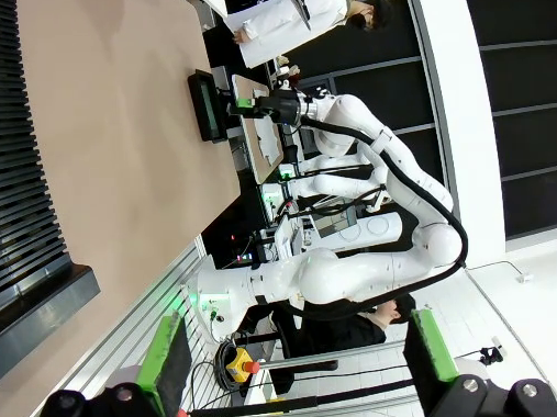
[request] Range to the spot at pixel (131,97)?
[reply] About 2.0 ft from the camera.
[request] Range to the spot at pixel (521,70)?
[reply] About 13.6 ft from the camera.
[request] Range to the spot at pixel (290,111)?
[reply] About 3.4 ft from the camera.
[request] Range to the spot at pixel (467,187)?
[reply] About 14.9 ft from the camera.
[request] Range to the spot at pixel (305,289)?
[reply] About 3.3 ft from the camera.
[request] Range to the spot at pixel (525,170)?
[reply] About 14.8 ft from the camera.
